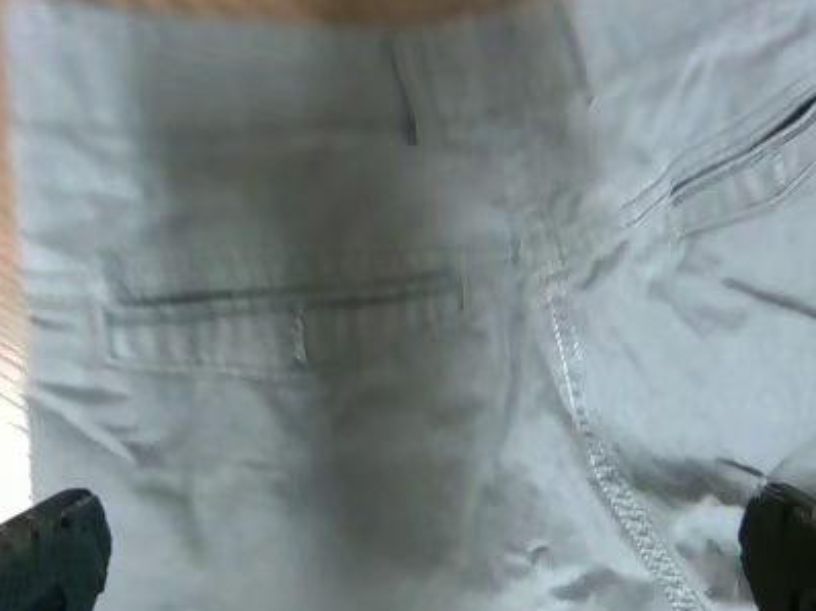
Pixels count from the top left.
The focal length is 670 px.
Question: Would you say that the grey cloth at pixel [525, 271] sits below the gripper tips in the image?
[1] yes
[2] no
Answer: 2

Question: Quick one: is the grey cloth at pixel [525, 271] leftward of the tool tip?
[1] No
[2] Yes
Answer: 1

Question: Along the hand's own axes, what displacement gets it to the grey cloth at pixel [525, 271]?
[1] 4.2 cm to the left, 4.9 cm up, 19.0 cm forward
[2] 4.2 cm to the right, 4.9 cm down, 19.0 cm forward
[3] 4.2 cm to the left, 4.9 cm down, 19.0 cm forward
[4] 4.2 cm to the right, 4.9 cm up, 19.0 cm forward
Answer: 2

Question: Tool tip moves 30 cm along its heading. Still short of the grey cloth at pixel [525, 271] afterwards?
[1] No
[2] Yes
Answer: 1

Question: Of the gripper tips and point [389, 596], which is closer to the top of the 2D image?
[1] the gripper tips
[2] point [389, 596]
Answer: 1

